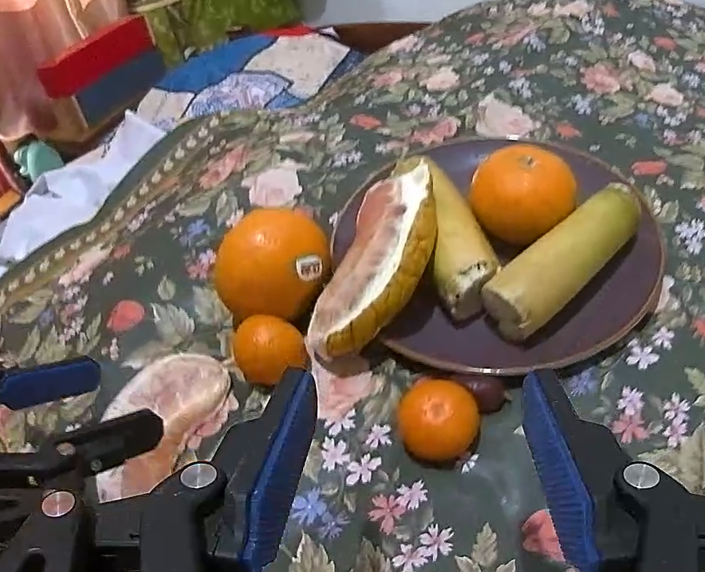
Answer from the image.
### At which pixel can you see the brown plate, and how far away, in cm? Format: JSON
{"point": [622, 324], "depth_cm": 21.1}

### Give me the range from the camera to pixel column 62, row 487. (Unit: cm) Format: JSON
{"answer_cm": 13.5}

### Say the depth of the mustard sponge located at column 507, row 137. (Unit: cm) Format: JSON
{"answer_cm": null}

